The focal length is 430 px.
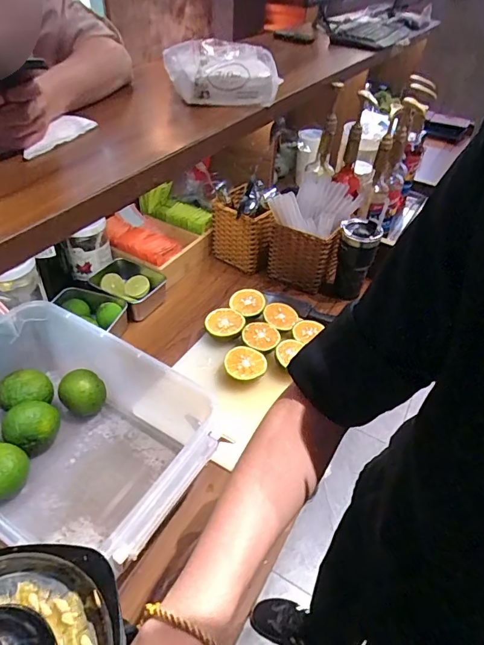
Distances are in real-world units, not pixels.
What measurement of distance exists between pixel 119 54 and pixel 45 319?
492 millimetres

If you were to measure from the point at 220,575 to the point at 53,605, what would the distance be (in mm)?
148

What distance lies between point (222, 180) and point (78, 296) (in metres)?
0.42

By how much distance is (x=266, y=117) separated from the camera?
2.582 ft

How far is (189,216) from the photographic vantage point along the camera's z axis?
3.132ft

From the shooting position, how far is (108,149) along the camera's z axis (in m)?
0.59

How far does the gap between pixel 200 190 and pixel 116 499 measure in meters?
0.69

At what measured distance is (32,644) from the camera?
0.28 metres

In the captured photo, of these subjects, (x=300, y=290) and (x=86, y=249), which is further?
(x=300, y=290)

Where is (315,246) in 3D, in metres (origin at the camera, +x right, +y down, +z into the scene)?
(0.143, -0.149, 0.830)

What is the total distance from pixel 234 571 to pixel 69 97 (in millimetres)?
709

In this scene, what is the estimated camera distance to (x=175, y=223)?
959mm

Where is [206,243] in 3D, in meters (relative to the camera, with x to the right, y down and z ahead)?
(-0.079, -0.178, 0.953)

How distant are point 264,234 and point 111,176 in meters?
0.41

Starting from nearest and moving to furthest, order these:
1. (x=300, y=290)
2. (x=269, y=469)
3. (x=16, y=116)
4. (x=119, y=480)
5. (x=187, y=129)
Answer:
(x=269, y=469) → (x=16, y=116) → (x=119, y=480) → (x=187, y=129) → (x=300, y=290)

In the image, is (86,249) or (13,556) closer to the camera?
(13,556)

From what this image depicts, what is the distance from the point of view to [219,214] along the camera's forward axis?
0.90 metres

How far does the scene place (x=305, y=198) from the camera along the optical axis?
0.86 meters

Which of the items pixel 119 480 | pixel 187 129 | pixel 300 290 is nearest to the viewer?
pixel 119 480

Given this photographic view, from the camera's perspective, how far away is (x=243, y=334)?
747 millimetres

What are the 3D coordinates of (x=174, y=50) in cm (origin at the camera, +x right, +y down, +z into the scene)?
(-11.7, -46.9, 73.3)

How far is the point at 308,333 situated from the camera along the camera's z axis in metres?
0.76

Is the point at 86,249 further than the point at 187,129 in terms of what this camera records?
Yes
